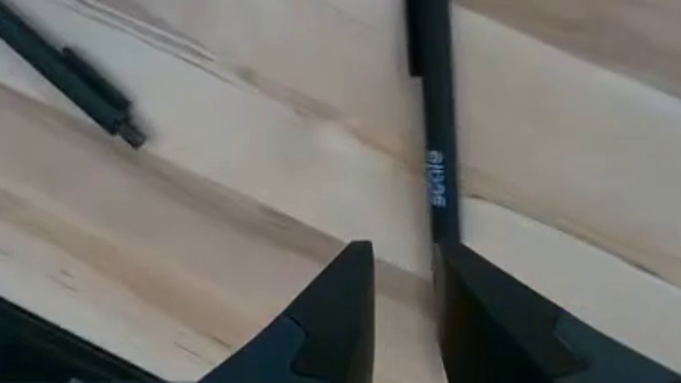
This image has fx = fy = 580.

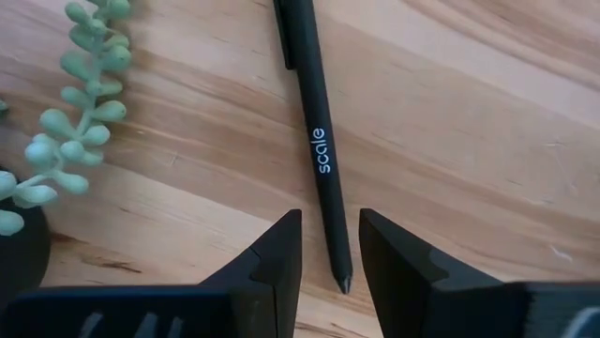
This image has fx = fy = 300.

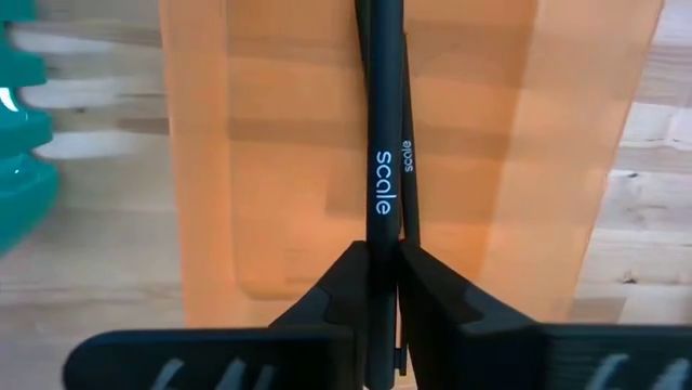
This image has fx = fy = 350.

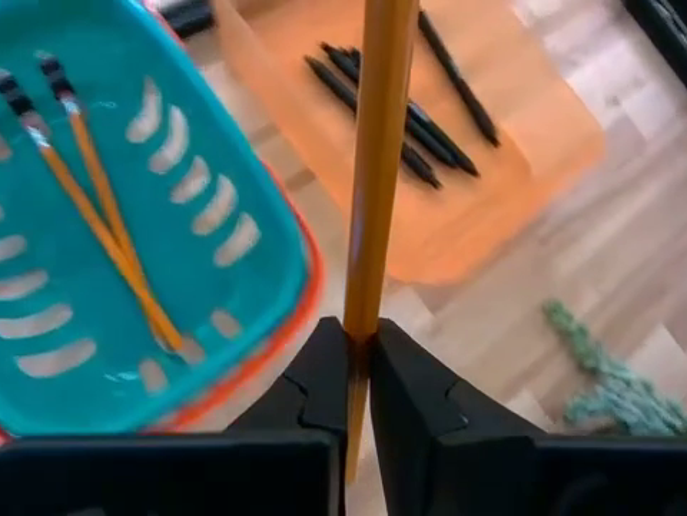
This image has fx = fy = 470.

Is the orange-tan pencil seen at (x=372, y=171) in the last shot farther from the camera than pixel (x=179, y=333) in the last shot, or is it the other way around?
Pixel (x=179, y=333) in the last shot.
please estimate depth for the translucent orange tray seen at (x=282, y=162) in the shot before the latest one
199 mm.
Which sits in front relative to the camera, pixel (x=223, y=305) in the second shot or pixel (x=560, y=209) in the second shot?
Pixel (x=223, y=305) in the second shot.
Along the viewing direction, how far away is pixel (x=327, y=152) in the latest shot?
336 mm.
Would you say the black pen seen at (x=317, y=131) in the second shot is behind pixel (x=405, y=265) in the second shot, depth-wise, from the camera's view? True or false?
True.
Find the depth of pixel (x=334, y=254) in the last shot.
344 mm.
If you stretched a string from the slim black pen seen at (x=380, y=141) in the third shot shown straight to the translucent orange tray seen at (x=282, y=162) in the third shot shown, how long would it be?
117 mm.
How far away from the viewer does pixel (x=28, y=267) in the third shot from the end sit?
119 mm.
